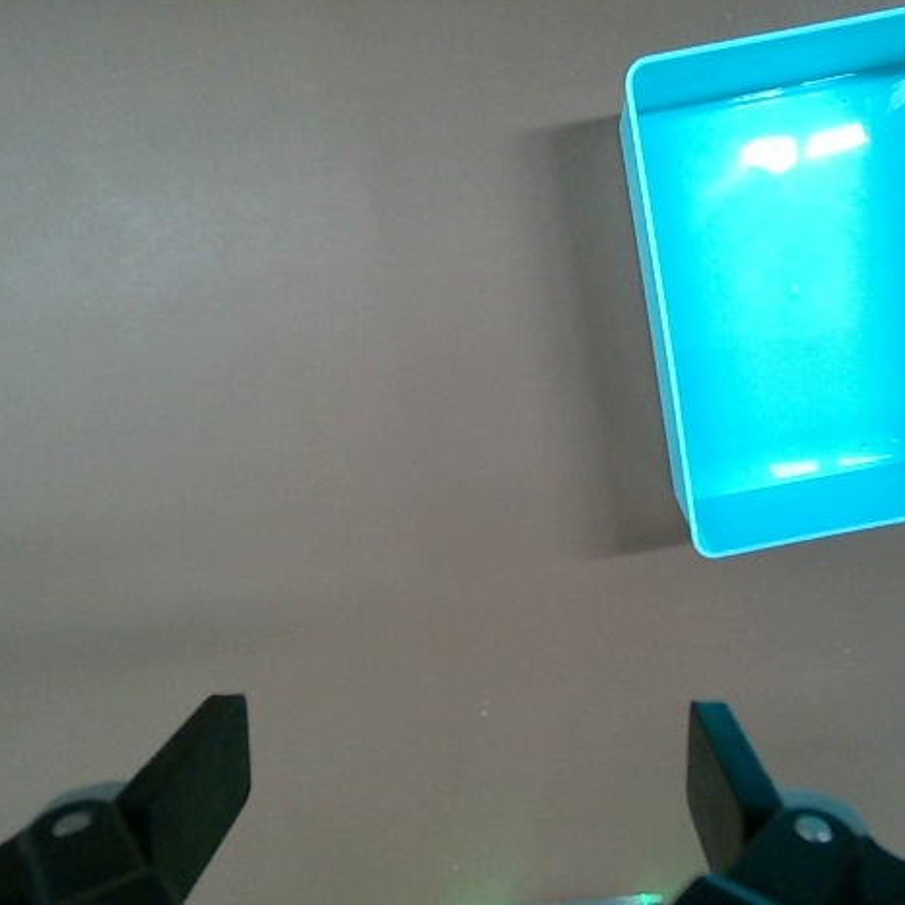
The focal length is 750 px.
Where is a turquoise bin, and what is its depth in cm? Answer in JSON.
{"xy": [832, 265], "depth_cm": 57.7}
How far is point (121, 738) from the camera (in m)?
0.64
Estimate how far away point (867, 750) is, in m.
0.66
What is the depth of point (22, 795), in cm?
65.2
